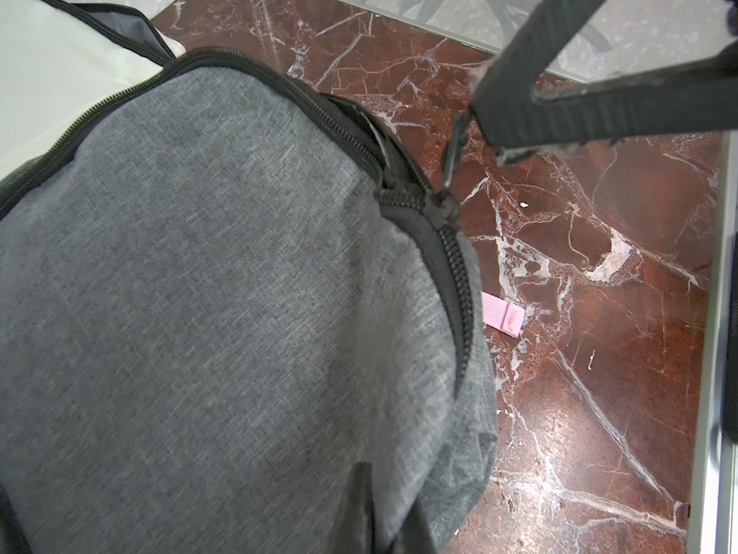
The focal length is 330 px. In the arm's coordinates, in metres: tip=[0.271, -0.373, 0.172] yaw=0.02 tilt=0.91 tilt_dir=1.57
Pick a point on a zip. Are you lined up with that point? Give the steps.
Zip: pixel (38, 172)
Spot straight below the gripper: (378, 468)
Error right in the picture ≈ -0.172 m
Error up in the picture ≈ 0.128 m
Picture right, in the arm's axes = (cos(yaw), sin(yaw)) = (cos(0.02), sin(0.02)) = (1.000, 0.020)
Picture up, in the arm's axes = (-sin(yaw), cos(yaw)) = (-0.020, 1.000)
Move = error right × picture right + error up × picture up = -0.172 × (1.000, 0.020) + 0.128 × (-0.020, 1.000) = (-0.175, 0.125) m
Target = tip + move = (0.271, -0.373) + (-0.175, 0.125) = (0.096, -0.248) m
Distance to move = √((-0.175)² + 0.125²) = 0.215 m
Lined up (within 0.02 m)? 0.215 ≥ 0.02, so no
